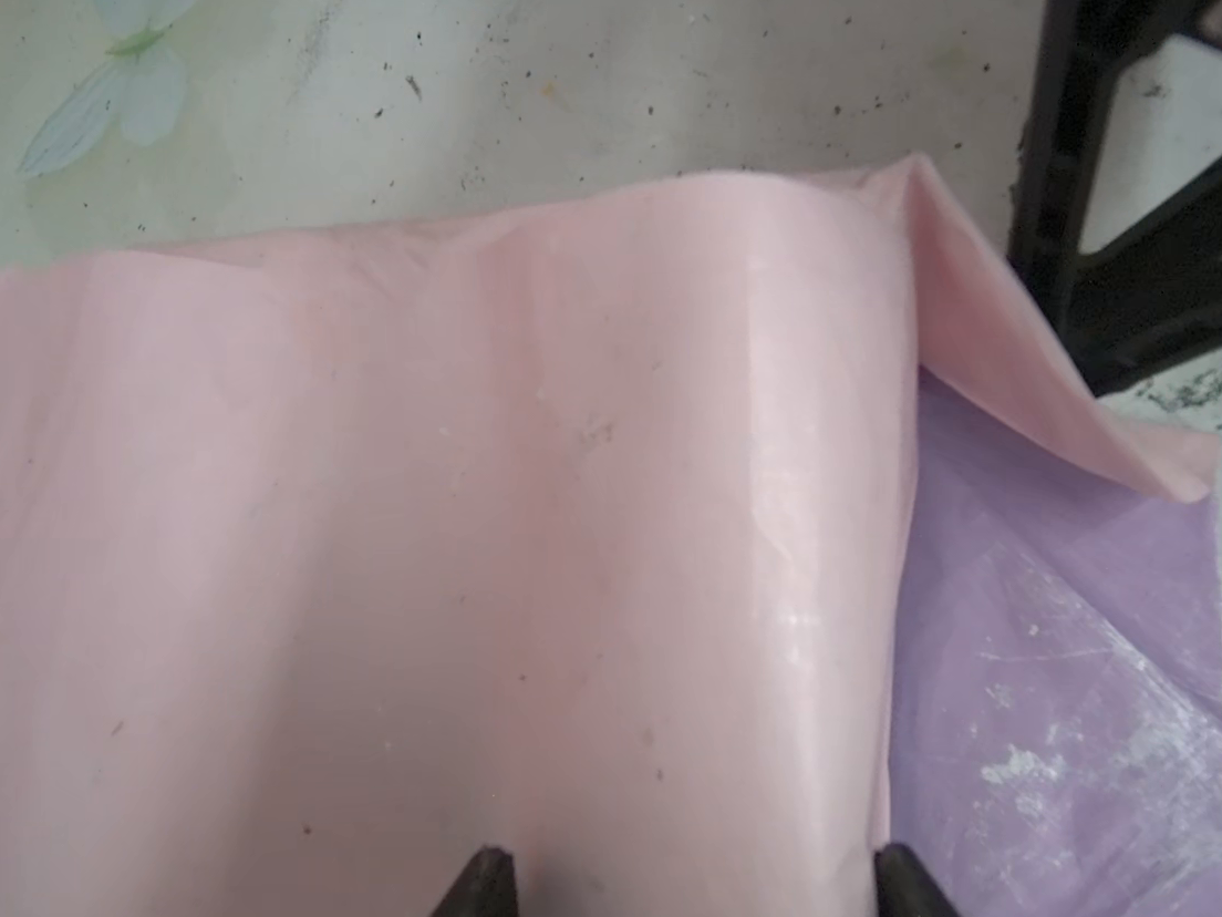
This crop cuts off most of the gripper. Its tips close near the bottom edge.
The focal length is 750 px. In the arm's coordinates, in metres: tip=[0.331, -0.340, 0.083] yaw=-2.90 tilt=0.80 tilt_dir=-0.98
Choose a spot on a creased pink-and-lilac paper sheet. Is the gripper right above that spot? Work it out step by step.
Creased pink-and-lilac paper sheet: pixel (350, 542)
Where the gripper would land: (691, 902)
Offset right in the picture ≈ -0.054 m
Offset up in the picture ≈ 0.045 m
Picture right, in the arm's axes = (cos(yaw), sin(yaw)) = (cos(-2.90), sin(-2.90)) = (-0.971, -0.239)
Picture up, in the arm's axes = (-sin(yaw), cos(yaw)) = (0.239, -0.971)
Move = offset right × picture right + offset up × picture up = -0.054 × (-0.971, -0.239) + 0.045 × (0.239, -0.971) = (0.063, -0.031) m
New position = tip + move = (0.331, -0.340) + (0.063, -0.031) = (0.394, -0.371) m
Distance to move = √(0.063² + (-0.031)²) = 0.070 m
Lined up (within 0.02 m)? 0.070 ≥ 0.02, so no
